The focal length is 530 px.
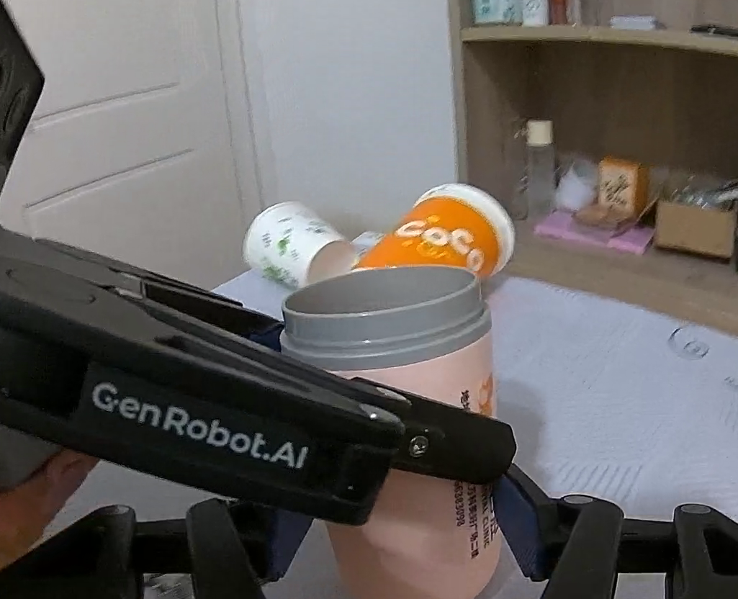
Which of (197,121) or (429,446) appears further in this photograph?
(197,121)

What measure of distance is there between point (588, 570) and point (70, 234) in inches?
50.80

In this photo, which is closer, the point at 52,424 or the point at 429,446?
the point at 52,424

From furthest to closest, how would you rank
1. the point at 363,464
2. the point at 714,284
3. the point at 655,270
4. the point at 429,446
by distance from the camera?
the point at 655,270
the point at 714,284
the point at 429,446
the point at 363,464

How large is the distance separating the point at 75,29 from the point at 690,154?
1.284 m

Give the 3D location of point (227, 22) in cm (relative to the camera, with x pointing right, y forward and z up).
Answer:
(-39.4, 130.9, 77.1)

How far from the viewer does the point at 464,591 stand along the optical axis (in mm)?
138

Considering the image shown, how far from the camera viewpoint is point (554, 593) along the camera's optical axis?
6.0cm

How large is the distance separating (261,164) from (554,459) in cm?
141.6

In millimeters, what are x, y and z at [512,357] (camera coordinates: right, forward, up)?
(91, 331, -36)

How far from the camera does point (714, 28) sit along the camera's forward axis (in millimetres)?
558

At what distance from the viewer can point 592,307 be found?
0.381m

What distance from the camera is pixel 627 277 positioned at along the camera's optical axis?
24.89 inches

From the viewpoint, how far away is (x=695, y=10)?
0.640 meters

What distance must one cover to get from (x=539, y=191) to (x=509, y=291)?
18.94 inches

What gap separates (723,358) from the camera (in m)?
0.302

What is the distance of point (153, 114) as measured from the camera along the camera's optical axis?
4.021 ft

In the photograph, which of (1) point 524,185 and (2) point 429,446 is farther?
(1) point 524,185

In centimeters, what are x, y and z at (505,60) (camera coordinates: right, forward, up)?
(20.4, 75.4, 37.3)

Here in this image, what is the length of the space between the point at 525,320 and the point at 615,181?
0.525 m

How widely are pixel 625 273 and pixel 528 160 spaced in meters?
0.269

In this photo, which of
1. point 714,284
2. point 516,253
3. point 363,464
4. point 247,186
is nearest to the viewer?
point 363,464

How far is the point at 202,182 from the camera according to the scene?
1.386m
